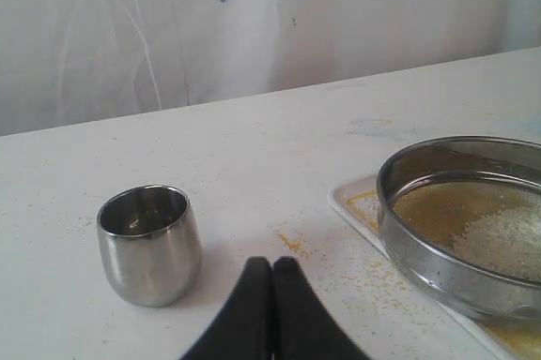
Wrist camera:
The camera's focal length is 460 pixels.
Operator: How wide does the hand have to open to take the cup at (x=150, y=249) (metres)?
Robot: I'd say 0.069 m.
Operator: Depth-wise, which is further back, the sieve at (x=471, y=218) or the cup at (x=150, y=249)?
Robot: That would be the sieve.
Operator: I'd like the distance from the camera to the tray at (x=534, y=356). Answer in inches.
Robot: The depth is 11.8 in.
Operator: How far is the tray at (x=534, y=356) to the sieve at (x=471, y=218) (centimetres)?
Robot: About 14.6 cm apart.
